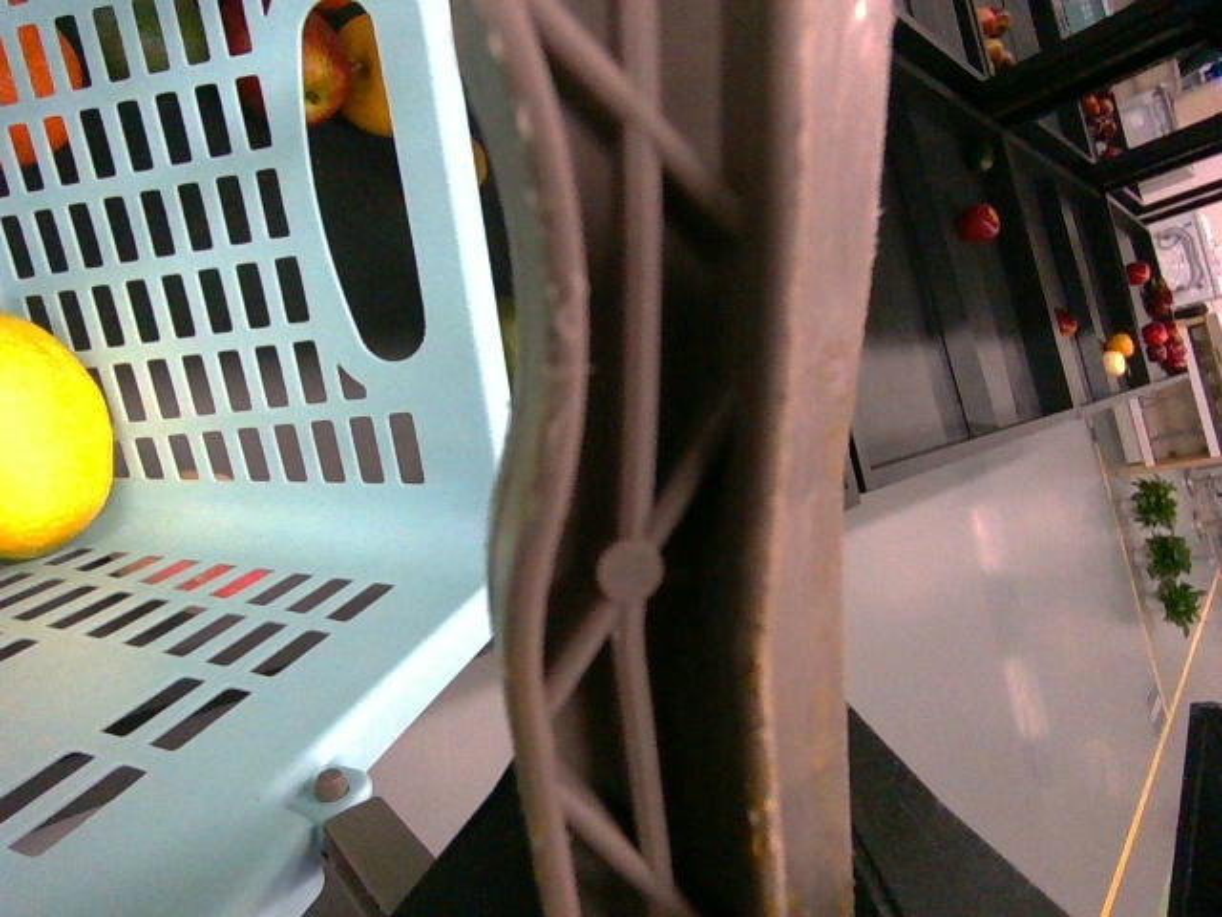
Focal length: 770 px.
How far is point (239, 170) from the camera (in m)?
0.241
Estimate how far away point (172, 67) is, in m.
0.236
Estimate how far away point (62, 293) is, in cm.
27.3
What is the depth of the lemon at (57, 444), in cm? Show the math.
Physical size ≈ 7.3 cm
Opposite edges: (57, 341), (57, 549)
Size in the image = 549 − 341 = 208 px
Distance = focal length × physical size / size in the image = 770 × 7.3 / 208 = 27.0 cm
